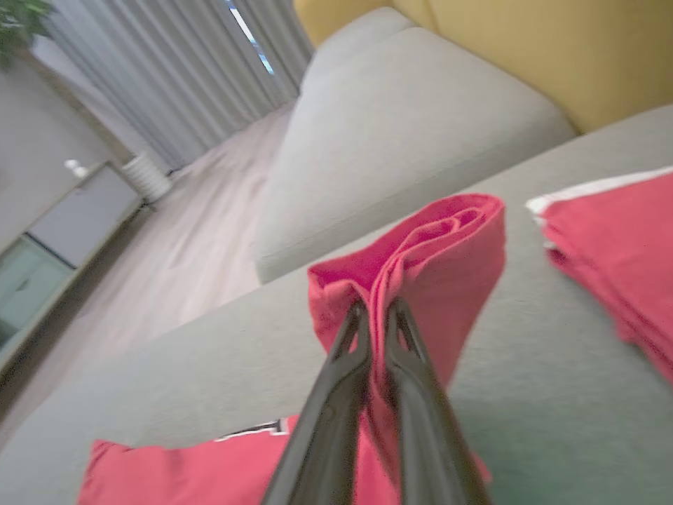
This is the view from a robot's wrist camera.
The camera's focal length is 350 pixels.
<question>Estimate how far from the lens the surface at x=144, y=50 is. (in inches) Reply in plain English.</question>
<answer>The surface at x=144, y=50 lies at roughly 130.6 in from the camera.</answer>
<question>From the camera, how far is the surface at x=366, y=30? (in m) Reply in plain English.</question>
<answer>The surface at x=366, y=30 sits 1.633 m from the camera.</answer>
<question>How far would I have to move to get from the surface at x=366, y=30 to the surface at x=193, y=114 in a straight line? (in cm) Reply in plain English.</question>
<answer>The surface at x=366, y=30 and the surface at x=193, y=114 sit about 252.9 cm from each other.</answer>
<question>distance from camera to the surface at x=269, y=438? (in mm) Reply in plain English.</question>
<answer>From the viewpoint of this photo, the surface at x=269, y=438 is 232 mm away.</answer>
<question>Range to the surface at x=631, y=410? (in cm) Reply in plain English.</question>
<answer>The surface at x=631, y=410 sits 14.4 cm from the camera.</answer>
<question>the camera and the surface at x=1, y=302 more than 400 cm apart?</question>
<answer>no</answer>
